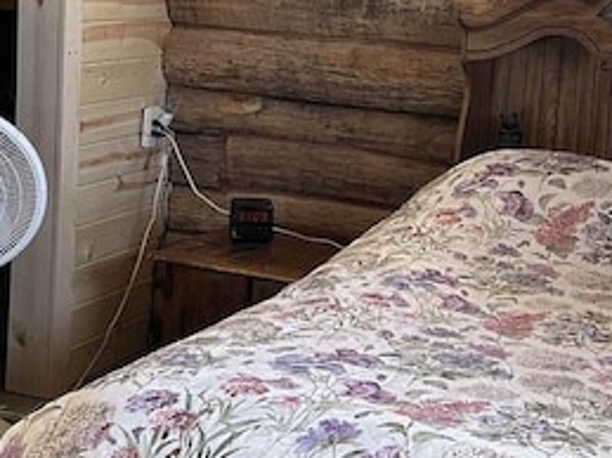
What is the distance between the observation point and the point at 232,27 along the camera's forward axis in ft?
12.3

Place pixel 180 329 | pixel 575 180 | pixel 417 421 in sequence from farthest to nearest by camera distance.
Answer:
pixel 180 329 > pixel 575 180 > pixel 417 421

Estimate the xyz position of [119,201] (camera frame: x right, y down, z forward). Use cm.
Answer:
(-56, -8, 376)

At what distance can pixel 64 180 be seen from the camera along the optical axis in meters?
3.50

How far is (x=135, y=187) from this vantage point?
3.83 meters

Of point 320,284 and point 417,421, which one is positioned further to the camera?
point 320,284

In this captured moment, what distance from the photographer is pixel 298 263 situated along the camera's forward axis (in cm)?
340

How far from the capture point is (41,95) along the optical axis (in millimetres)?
3442

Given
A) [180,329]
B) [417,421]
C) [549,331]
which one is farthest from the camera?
[180,329]

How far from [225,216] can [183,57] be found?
51 cm

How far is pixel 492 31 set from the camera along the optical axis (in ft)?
10.5

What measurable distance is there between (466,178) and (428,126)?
25.4 inches

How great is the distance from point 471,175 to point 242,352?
1177 millimetres

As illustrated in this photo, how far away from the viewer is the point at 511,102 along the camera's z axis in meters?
3.25

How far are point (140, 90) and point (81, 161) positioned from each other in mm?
343

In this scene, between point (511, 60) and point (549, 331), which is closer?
point (549, 331)

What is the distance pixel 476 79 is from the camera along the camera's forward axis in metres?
3.27

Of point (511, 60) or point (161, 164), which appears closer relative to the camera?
point (511, 60)

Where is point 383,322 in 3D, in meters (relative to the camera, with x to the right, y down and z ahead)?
(0.14, 0.16, 2.16)

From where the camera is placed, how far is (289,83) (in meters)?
3.69

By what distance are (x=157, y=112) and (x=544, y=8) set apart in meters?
1.30

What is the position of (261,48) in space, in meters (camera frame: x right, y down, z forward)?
(-0.14, -0.54, 3.71)

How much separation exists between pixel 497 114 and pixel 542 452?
5.87ft
